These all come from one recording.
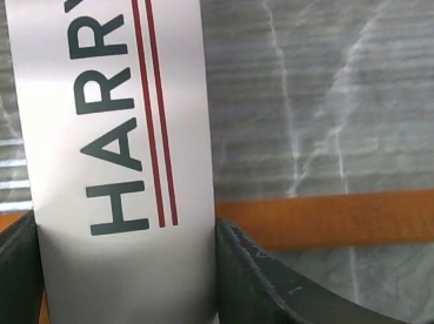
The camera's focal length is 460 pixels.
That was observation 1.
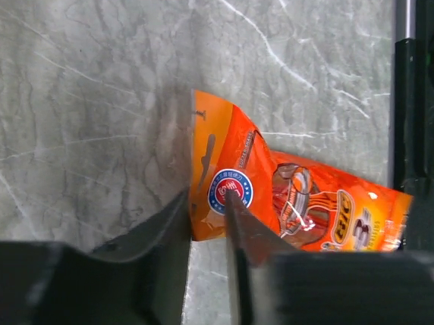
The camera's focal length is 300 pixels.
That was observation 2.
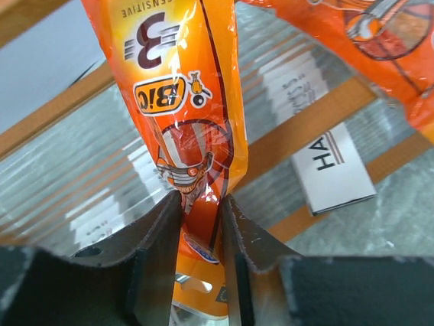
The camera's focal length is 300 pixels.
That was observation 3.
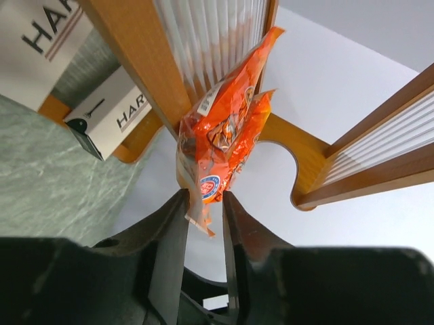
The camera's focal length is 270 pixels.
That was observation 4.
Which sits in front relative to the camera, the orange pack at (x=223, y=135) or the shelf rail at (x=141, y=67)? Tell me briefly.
The shelf rail, by the look of it.
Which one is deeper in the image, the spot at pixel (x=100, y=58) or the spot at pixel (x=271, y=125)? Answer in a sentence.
The spot at pixel (x=271, y=125) is further away.
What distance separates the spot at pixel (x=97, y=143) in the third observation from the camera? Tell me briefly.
403 millimetres.
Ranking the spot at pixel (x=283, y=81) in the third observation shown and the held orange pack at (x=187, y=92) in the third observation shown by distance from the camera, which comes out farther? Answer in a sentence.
The spot at pixel (x=283, y=81) in the third observation shown is further away.
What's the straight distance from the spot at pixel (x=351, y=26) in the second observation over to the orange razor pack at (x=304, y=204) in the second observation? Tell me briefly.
Just about 150 millimetres.
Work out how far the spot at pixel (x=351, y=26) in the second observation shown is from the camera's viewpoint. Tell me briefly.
Somewhere near 226 millimetres.
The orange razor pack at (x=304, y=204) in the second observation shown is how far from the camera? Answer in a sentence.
The camera is 173 millimetres from the orange razor pack at (x=304, y=204) in the second observation shown.
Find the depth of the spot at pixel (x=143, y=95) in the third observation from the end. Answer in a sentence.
The depth is 164 millimetres.
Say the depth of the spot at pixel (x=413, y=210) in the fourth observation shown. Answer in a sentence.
It's roughly 508 millimetres from the lens.
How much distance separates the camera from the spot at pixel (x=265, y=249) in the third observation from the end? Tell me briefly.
Looks like 76 millimetres.
